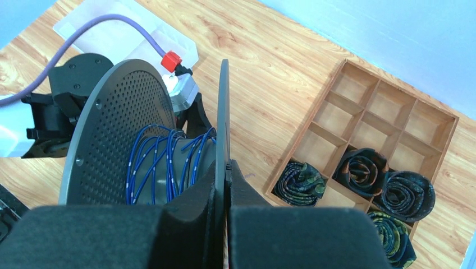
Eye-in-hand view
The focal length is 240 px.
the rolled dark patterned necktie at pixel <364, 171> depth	46.3 centimeters
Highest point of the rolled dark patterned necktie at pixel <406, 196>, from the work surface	7.1 centimeters
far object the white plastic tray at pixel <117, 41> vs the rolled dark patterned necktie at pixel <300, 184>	The white plastic tray
